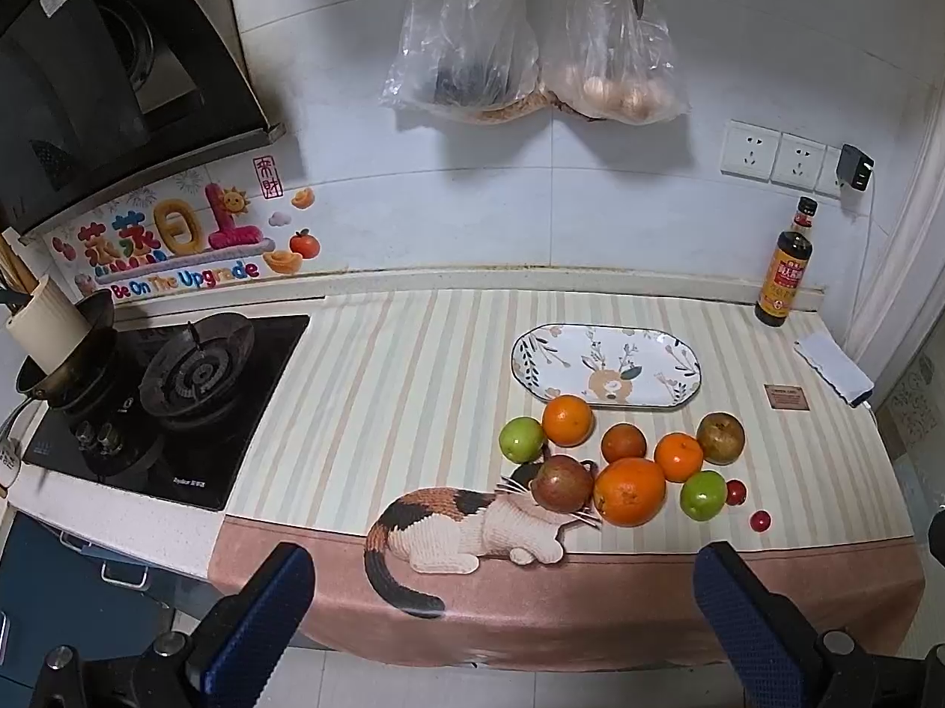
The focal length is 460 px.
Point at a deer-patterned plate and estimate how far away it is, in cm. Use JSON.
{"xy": [605, 366], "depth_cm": 66.1}
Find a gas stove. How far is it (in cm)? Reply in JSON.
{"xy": [164, 420], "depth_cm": 63.8}
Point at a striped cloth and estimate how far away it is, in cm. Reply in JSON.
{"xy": [397, 390], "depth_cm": 66.0}
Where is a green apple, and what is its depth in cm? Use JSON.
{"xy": [701, 498], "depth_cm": 48.5}
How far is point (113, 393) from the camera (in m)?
0.69
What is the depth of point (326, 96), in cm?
52.5
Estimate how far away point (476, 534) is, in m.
0.52
